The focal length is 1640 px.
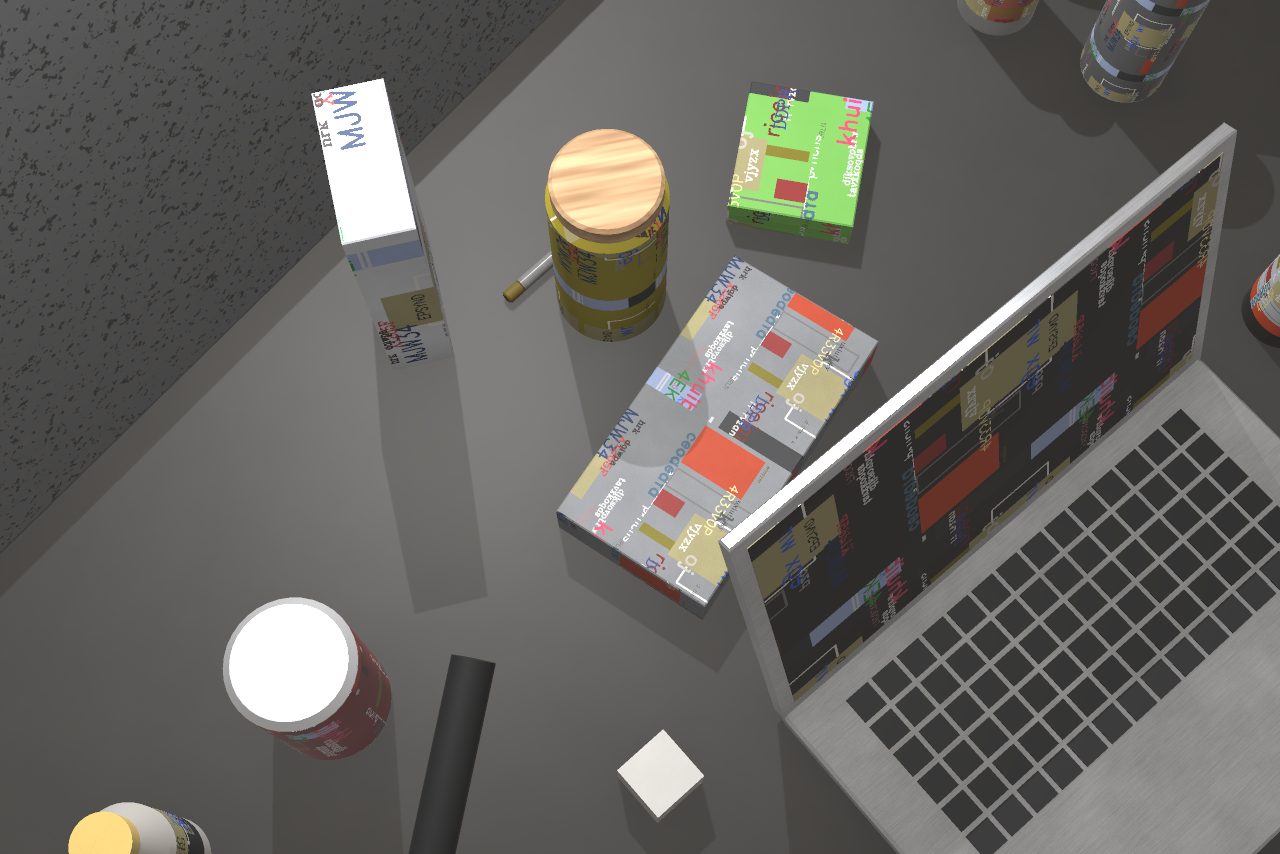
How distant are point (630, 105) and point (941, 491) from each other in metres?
0.342

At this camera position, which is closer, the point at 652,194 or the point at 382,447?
the point at 652,194

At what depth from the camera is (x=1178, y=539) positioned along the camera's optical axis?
929mm

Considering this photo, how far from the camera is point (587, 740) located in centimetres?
90.7

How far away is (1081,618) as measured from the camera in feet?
3.006

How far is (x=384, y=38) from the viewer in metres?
1.429

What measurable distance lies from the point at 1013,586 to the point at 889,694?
94 mm

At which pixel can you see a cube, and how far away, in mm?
(660, 775), 869 mm

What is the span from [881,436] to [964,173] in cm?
31.7

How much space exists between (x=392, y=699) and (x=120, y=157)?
1.762ft

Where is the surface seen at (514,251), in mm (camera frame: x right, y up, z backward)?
(-76, 107, -999)

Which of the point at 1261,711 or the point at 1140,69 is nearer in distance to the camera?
the point at 1261,711

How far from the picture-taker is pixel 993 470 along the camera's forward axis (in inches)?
34.19

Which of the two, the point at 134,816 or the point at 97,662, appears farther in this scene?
the point at 97,662

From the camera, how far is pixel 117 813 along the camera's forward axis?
797mm

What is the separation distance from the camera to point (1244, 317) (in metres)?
0.983

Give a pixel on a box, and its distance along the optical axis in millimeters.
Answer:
[799, 162], 990 millimeters

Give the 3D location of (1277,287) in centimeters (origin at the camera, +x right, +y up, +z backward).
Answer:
(36.3, 7.9, -93.4)

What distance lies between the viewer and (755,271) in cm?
95.5
